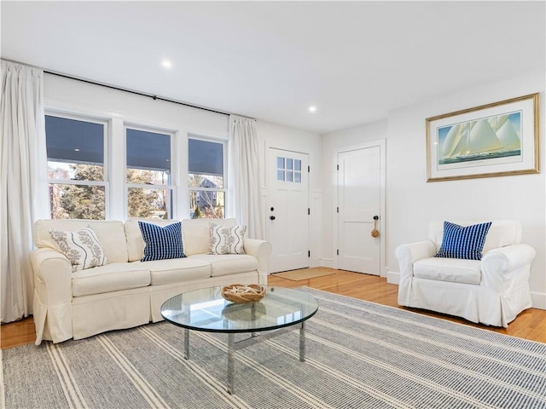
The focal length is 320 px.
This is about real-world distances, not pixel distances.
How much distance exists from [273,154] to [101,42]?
9.73 ft

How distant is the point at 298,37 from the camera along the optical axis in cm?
264

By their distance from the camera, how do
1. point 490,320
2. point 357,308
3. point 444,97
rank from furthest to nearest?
point 444,97
point 357,308
point 490,320

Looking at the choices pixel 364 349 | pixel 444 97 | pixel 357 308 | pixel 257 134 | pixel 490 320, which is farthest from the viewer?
pixel 257 134

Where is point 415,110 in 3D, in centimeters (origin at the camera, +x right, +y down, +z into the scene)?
(191, -127, 430)

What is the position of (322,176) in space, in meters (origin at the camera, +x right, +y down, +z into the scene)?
(0.92, -0.51, 5.88)

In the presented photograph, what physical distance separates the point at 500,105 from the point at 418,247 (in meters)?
1.83

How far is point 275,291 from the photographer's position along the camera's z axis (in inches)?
97.9

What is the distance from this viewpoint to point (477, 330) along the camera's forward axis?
263cm

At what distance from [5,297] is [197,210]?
2.20m

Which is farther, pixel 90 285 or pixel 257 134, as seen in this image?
pixel 257 134

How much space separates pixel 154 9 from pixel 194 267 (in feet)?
7.07

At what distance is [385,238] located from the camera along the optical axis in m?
4.89

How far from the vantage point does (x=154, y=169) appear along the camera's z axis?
161 inches

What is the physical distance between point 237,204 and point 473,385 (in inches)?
135

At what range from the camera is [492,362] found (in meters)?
2.04

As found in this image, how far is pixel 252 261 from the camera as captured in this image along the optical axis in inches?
141

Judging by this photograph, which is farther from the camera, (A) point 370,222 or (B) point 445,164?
(A) point 370,222

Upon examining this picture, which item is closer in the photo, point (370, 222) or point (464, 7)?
point (464, 7)

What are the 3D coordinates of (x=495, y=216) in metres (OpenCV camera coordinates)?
(2.47, 0.13, 3.56)

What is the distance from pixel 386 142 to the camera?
4.93m

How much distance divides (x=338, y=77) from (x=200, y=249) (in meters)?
2.48

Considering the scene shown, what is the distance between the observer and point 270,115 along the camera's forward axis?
4785 mm
